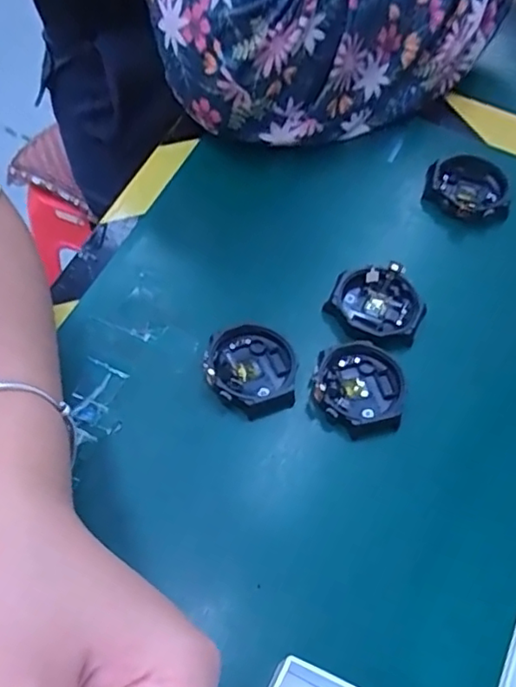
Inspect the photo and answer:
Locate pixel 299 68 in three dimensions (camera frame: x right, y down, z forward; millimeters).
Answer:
(23, -155, 412)

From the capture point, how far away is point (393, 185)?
0.452 metres

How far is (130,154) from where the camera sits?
66.4 cm

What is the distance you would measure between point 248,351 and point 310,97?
0.178 meters

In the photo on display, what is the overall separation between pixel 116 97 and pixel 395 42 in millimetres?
302

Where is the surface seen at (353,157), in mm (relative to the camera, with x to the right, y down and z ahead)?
(64, -119, 460)

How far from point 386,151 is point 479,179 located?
0.218 feet

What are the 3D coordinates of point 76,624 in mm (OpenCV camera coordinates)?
(-52, 80, 151)

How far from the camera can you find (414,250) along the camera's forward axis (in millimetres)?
435

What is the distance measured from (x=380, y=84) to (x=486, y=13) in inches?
3.99

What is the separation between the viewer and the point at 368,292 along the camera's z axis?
37.9cm

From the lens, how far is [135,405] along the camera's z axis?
31.5 centimetres

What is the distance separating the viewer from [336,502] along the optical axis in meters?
0.351

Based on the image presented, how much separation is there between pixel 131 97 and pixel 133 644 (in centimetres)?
56.4

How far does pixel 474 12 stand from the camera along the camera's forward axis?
0.468m

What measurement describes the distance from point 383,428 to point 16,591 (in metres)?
0.216

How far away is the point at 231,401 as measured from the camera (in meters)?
0.320

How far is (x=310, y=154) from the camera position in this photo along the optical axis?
0.451 metres
